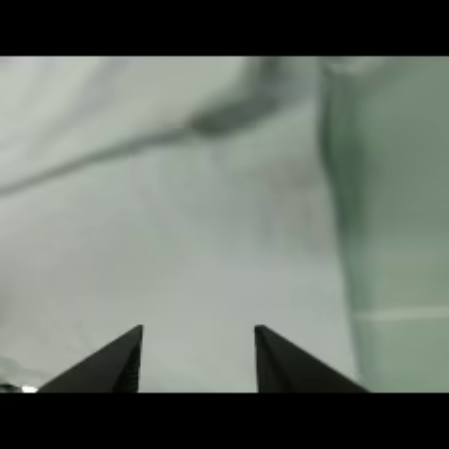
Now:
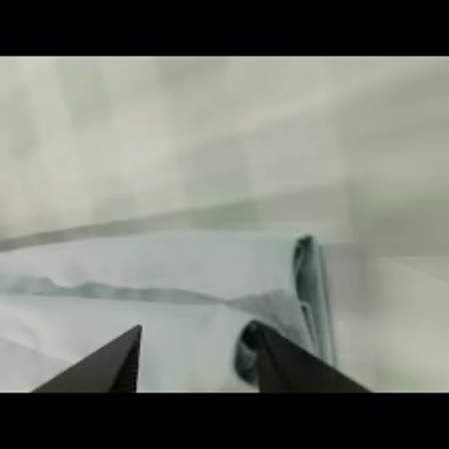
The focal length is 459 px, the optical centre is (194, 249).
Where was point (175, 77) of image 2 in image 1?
out of view
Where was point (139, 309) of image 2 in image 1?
out of view
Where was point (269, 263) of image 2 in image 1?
out of view
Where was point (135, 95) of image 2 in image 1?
out of view
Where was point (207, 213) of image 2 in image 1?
out of view
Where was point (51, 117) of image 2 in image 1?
out of view
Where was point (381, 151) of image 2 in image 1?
out of view
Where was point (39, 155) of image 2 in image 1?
out of view
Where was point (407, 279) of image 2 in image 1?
out of view
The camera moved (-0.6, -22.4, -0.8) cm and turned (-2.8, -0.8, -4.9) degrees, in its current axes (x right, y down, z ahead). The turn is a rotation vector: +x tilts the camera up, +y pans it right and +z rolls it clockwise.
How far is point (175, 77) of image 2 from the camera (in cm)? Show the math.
In image 1: out of view, so can't triangulate
Depth ≈ 20.2 cm
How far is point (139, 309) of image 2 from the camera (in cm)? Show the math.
In image 1: out of view, so can't triangulate
Depth ≈ 25.5 cm
